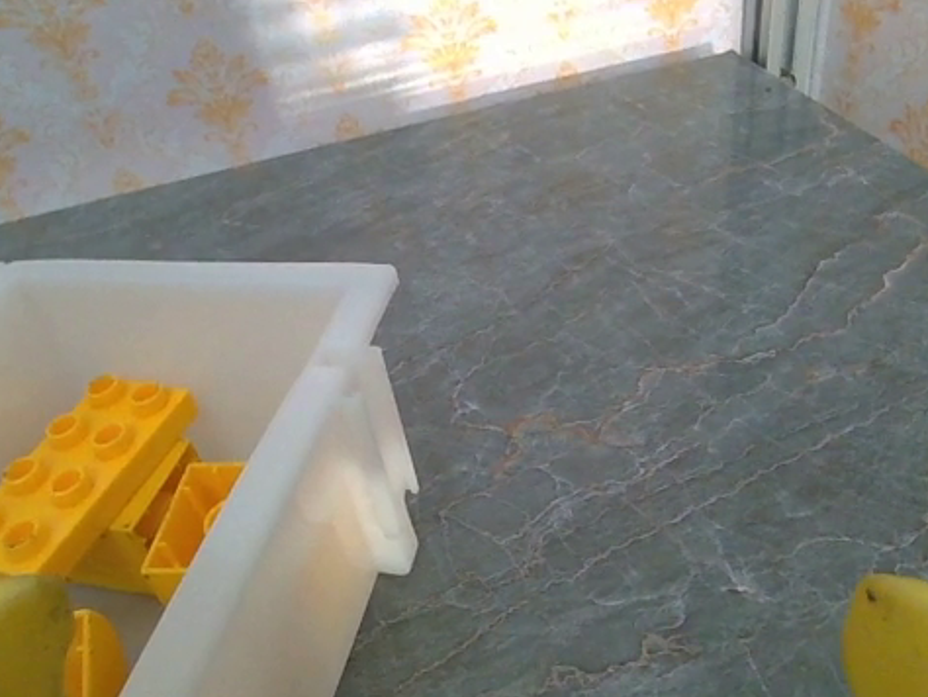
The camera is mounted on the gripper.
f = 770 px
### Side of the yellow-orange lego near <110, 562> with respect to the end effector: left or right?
left

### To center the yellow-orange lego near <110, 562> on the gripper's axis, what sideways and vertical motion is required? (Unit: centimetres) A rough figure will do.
left by 9 / down by 7

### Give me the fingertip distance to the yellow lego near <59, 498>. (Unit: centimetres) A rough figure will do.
13

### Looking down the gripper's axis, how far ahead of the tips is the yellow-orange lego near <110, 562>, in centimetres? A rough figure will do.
8

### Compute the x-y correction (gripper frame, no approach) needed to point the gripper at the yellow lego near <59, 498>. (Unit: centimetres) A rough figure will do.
left by 9 / down by 4

